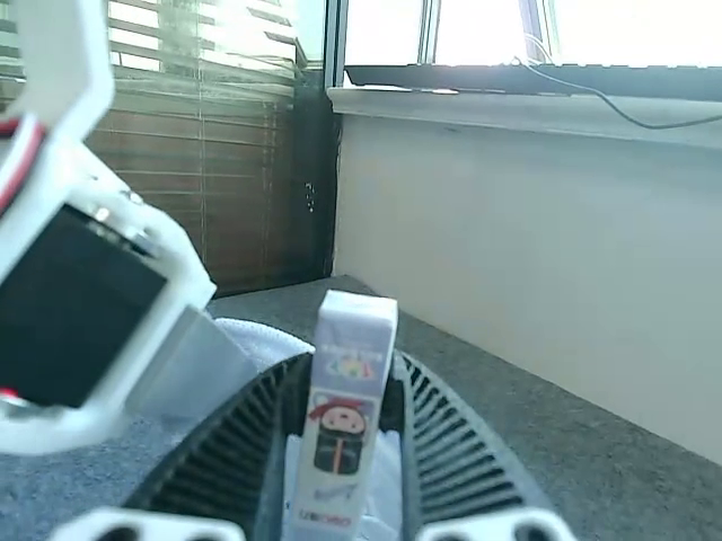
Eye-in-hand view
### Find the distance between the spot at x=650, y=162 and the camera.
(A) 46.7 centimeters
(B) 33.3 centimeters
A

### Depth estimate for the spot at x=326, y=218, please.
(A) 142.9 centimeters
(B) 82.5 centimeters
B

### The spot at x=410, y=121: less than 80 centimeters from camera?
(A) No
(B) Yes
B

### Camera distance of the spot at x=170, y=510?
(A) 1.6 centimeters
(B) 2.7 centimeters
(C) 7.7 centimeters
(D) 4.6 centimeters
C

